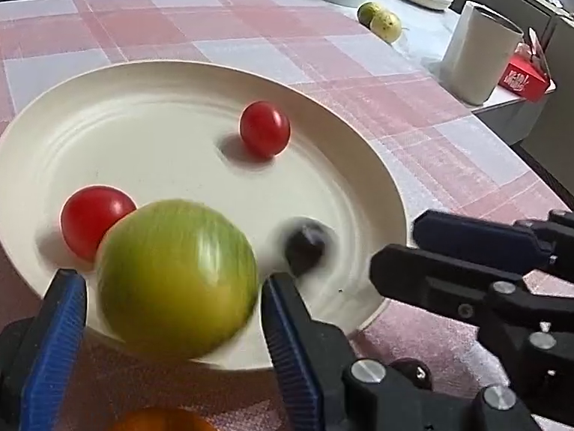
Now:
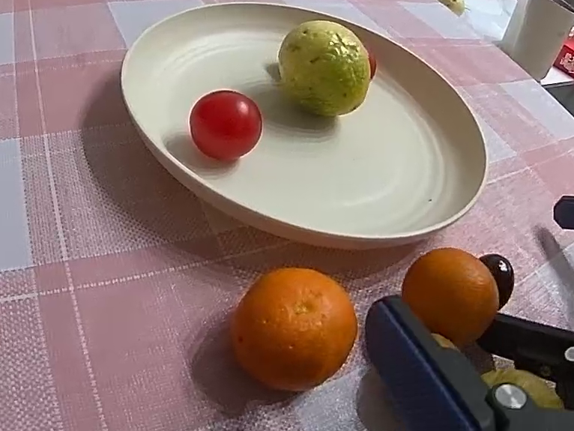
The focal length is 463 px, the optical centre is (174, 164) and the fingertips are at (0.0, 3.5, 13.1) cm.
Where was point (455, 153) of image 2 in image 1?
[373, 227]
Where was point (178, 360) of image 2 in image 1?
out of view
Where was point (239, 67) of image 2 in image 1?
[131, 138]
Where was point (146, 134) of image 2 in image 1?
[4, 246]
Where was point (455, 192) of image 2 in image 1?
[369, 277]
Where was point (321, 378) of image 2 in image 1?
out of view
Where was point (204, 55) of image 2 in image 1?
[93, 126]
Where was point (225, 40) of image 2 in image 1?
[117, 106]
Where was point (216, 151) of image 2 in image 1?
[88, 254]
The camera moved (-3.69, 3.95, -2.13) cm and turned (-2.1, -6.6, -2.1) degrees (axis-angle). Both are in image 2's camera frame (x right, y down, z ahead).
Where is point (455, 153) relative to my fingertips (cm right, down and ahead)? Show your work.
In image 1: (373, 227)
Lens distortion: too large to triangulate
Depth by eye ≈ 25.3 cm
Right of the camera ≈ 17.7 cm
Down from the camera ≈ -0.7 cm
From the fingertips = (right, down, depth) - fingertips = (17.7, -0.7, 25.3) - (0.0, 3.5, 13.1) = (17.7, -4.2, 12.2) cm
If I closed now, would that point be between the fingertips? no
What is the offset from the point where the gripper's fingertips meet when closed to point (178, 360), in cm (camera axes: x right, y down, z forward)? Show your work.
In image 1: out of view, so can't triangulate
Depth by eye ≈ 16.6 cm
Right of the camera ≈ 0.2 cm
Down from the camera ≈ 7.5 cm
From the fingertips = (right, down, depth) - fingertips = (0.2, 7.5, 16.6) - (0.0, 3.5, 13.1) = (0.2, 4.0, 3.5) cm
If I closed now, would that point be between the fingertips? no
